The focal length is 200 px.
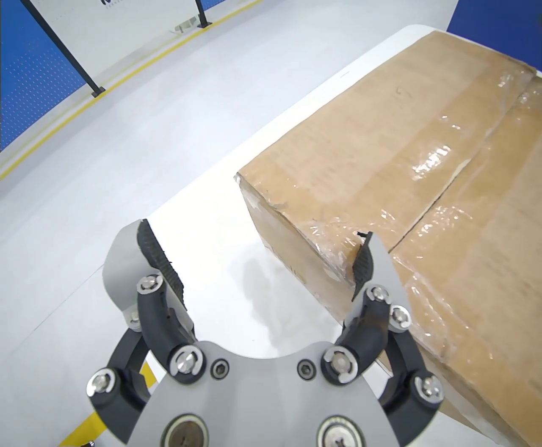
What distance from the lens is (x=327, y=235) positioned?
0.115m

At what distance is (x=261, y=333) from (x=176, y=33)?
299.2cm

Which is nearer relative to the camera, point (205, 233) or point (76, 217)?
point (205, 233)

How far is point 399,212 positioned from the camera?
117 millimetres

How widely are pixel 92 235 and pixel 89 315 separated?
47.3 centimetres

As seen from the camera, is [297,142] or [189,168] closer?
[297,142]

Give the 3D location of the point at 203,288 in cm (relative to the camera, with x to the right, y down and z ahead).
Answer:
(-8.3, 8.8, 28.7)

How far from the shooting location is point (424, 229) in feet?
0.374

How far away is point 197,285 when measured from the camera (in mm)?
290

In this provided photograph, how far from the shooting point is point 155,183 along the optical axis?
127.5cm

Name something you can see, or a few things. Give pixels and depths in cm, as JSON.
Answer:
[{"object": "box", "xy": [382, 147], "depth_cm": 13.3}]

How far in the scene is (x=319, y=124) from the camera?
0.148m

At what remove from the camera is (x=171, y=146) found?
4.580ft

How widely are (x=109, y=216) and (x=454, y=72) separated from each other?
1545mm

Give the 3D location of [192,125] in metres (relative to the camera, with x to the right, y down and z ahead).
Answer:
(-0.505, -0.731, 1.449)

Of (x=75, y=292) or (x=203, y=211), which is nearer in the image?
(x=203, y=211)

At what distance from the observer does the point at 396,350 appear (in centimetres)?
7.4

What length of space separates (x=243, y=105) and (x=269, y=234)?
61.30 inches
